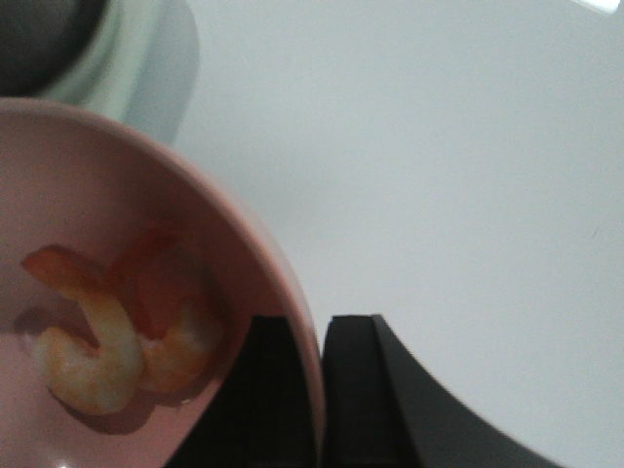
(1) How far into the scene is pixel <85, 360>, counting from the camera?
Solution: around 15.9cm
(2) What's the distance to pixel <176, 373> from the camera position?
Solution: around 16.2cm
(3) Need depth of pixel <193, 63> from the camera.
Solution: around 29.6cm
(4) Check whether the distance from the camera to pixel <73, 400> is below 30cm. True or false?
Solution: true
